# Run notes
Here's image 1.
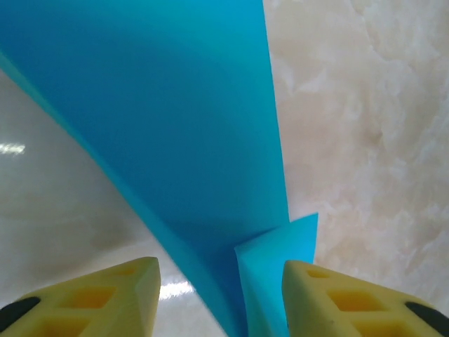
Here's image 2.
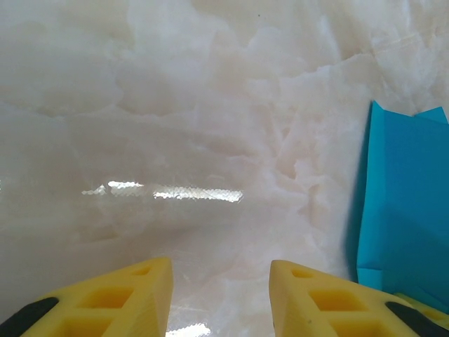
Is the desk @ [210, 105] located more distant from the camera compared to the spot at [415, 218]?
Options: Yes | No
No

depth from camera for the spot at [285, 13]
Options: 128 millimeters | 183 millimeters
128 millimeters

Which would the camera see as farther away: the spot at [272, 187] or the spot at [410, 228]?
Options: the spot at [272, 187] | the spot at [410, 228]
the spot at [410, 228]

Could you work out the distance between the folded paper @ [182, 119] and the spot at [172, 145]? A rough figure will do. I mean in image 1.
11 millimeters

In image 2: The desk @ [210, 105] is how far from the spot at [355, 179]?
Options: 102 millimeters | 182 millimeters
102 millimeters

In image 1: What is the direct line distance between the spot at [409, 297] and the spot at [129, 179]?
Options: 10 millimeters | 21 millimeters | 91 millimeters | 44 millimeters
91 millimeters

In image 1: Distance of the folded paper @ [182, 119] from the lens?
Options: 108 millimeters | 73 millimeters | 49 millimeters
108 millimeters

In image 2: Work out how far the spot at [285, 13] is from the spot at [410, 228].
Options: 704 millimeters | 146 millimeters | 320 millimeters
146 millimeters

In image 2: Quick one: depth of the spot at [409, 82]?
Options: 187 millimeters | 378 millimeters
187 millimeters

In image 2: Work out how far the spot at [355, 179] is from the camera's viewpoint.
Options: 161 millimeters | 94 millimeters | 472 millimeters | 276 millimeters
161 millimeters

